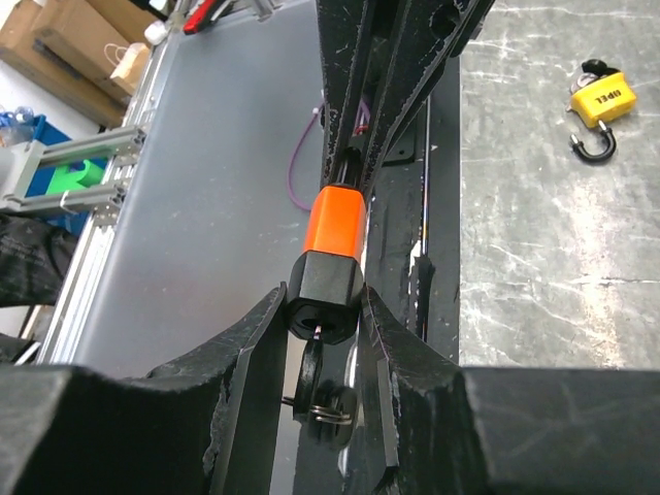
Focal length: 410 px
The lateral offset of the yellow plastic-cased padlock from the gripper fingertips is 27.0 cm right.
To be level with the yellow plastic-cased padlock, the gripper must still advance 28.5 cm.
